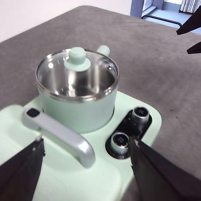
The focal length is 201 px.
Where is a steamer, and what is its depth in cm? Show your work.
Position in the image: (75, 108)
Edges: (38, 90), (117, 90)
Apparent span = 117 - 38 = 79 px
True span ~ 14.0 cm
Depth = focal length * true span / apparent span = 201 * 14.0 / 79 = 35.6 cm
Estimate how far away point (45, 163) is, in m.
0.30
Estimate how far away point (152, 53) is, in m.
0.71
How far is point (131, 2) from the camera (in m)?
1.60
